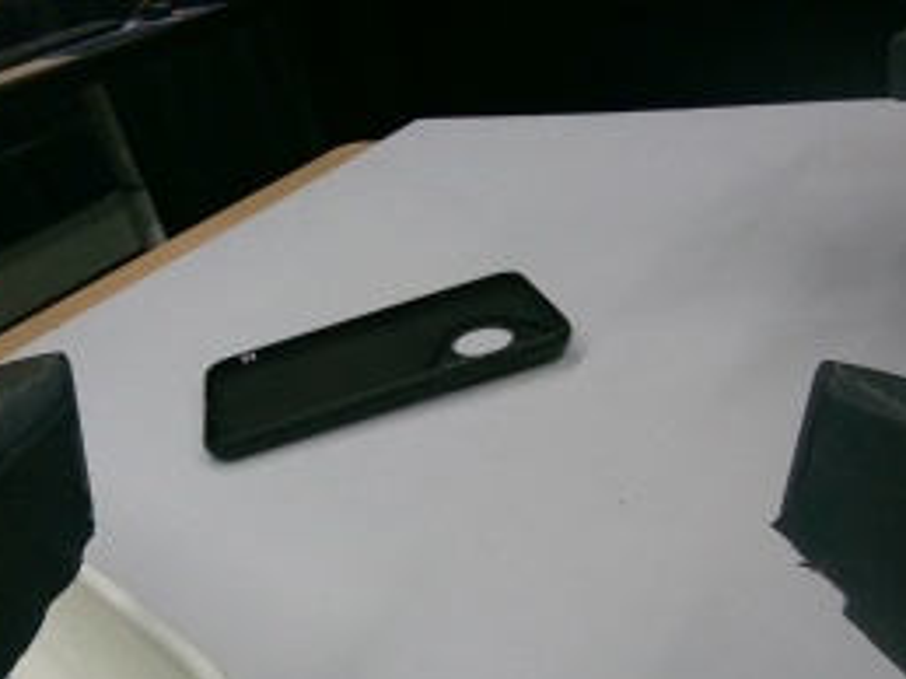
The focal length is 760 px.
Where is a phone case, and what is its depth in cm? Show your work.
Location: (480, 330)
Endpoints: (208, 415), (555, 307)
Apparent size = √((555 - 208)² + (415 - 307)²) = 363 px
Physical size ≈ 17.0 cm
Depth = focal length × physical size / apparent size = 760 × 17.0 / 363 = 35.6 cm
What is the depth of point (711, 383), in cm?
29.6
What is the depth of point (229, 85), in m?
2.433
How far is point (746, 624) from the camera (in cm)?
20.6
